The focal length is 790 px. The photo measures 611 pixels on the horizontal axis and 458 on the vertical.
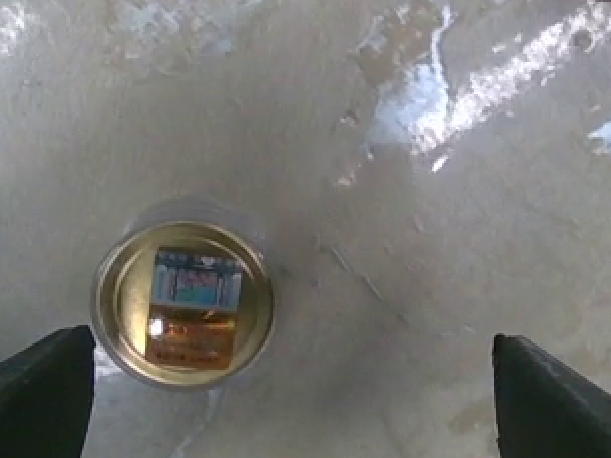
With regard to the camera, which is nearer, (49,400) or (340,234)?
(49,400)

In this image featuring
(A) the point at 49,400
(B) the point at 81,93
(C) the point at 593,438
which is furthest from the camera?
(B) the point at 81,93

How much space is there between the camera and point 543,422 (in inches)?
4.48

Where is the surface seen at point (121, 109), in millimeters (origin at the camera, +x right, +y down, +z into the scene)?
(-38, -25, 165)

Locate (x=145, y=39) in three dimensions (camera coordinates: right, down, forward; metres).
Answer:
(-0.033, -0.039, 0.161)

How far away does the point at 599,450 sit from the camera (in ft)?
0.299

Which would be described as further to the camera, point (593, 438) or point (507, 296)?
point (507, 296)

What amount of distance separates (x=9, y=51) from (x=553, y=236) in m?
0.125

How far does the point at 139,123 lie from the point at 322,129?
39 millimetres

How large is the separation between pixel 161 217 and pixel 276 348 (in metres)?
0.040

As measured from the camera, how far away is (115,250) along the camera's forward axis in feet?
0.556

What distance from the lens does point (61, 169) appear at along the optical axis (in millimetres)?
168

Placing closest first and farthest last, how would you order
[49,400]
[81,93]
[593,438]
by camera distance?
1. [593,438]
2. [49,400]
3. [81,93]

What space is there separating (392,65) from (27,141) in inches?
3.09

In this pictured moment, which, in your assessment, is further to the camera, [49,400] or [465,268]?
[465,268]

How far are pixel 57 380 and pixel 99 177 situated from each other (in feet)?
0.177

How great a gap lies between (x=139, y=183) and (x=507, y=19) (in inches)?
3.39

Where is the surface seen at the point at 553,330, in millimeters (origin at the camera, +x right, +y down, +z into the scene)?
(60, 24, 187)

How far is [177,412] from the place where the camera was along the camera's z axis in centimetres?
18.5

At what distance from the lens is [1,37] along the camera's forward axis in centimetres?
15.9

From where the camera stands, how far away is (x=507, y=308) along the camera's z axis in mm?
184

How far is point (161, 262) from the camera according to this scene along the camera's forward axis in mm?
160

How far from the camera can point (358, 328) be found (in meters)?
0.183
